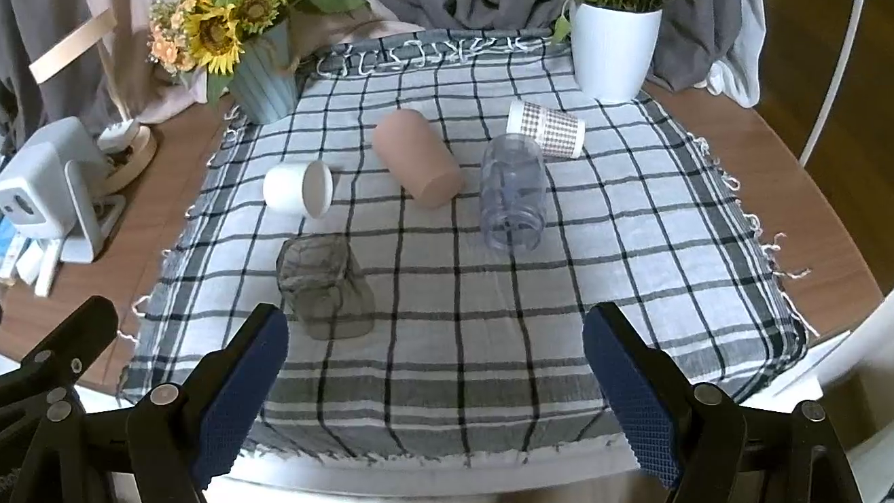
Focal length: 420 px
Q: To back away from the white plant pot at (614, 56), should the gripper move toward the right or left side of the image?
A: left
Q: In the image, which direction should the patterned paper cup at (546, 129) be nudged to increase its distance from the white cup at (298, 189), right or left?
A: right
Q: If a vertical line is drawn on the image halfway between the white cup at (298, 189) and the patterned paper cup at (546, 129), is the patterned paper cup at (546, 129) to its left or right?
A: right
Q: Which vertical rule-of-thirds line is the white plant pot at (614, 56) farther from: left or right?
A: left
